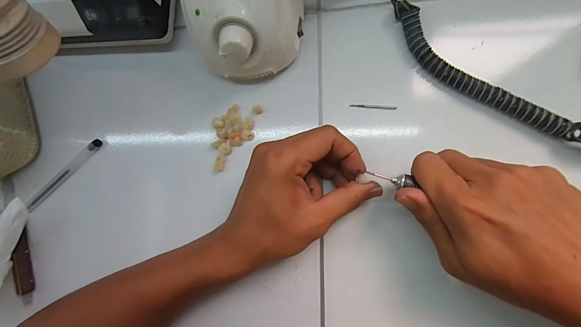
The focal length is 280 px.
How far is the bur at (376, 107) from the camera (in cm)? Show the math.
Opposite edges: (349, 105), (397, 108)
Real span ~ 4.7 cm
Apparent span = sqrt((397 - 349)**2 + (108 - 105)**2) = 48 px
Depth = focal length * real span / apparent span = 280 * 4.7 / 48 = 27.4 cm
